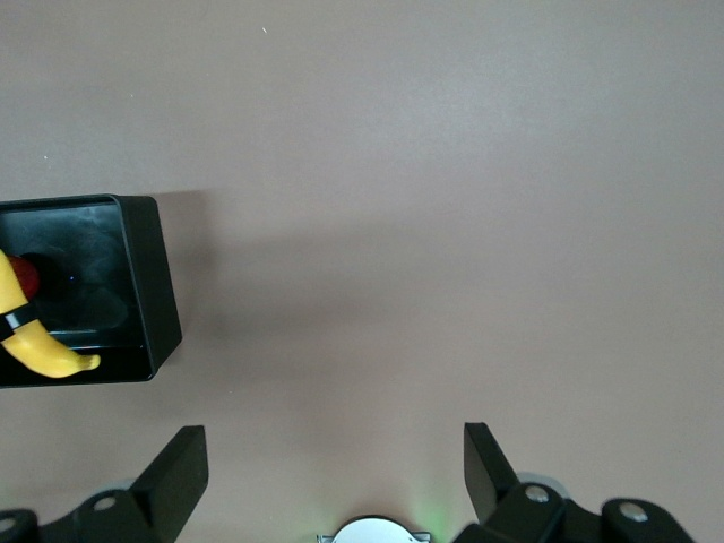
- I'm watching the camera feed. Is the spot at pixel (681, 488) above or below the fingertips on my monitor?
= below
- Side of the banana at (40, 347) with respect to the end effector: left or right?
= left
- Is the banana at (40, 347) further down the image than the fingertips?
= no
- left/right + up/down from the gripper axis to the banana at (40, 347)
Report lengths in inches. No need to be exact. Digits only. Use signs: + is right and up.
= (-13, -2)
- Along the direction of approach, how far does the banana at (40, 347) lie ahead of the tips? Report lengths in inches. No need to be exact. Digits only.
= 11
